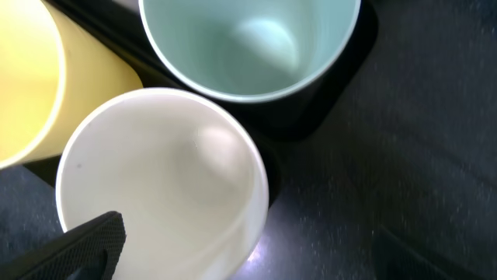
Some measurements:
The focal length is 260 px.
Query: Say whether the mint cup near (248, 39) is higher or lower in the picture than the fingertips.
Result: Higher
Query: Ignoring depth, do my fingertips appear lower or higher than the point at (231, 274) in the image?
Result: Higher
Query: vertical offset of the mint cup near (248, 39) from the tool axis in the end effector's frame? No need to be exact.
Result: 6 cm up
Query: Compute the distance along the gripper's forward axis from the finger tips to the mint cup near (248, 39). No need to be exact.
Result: About 11 cm
